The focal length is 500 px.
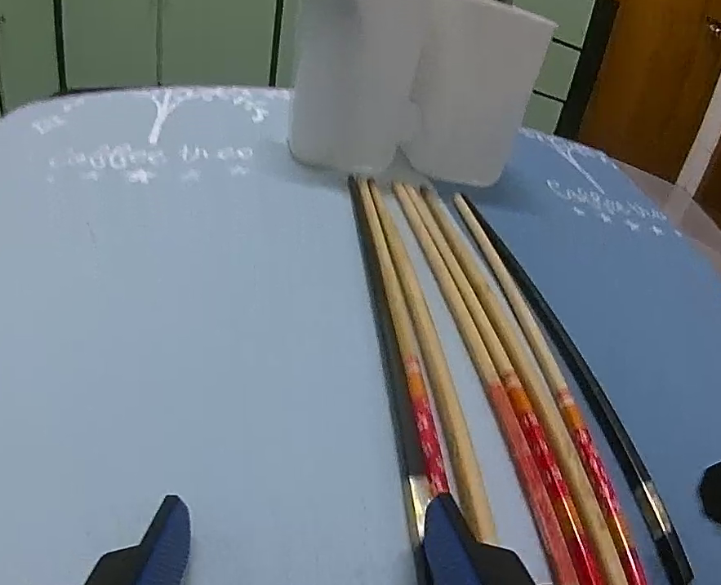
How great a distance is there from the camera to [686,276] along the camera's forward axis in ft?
1.004

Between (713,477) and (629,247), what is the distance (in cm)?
23.1

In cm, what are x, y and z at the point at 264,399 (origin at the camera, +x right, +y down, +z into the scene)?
(-3.1, 3.4, 15.8)

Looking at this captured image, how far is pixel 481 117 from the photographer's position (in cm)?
29.3

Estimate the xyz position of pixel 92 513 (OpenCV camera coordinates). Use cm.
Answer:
(-7.4, 5.9, 11.4)

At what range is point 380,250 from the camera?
23.3cm

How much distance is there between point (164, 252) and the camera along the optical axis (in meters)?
0.209

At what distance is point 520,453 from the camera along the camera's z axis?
15.4 centimetres

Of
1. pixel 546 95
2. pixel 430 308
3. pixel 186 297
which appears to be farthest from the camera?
pixel 546 95

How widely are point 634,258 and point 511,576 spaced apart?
0.920ft

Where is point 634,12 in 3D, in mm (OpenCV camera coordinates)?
(1360, -1423, 1908)

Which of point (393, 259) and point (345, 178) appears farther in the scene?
point (345, 178)

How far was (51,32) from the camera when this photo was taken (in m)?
1.580

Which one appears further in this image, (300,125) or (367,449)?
(300,125)

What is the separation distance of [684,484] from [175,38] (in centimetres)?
205.4

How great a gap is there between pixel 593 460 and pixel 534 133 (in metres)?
0.382

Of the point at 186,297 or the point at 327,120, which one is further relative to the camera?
the point at 327,120

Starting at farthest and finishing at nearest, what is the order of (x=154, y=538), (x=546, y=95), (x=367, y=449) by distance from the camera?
(x=546, y=95) > (x=367, y=449) > (x=154, y=538)

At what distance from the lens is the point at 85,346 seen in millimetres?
160

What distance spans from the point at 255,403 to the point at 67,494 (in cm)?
6.6

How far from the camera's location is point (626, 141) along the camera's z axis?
2.344 meters

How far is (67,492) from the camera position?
116mm
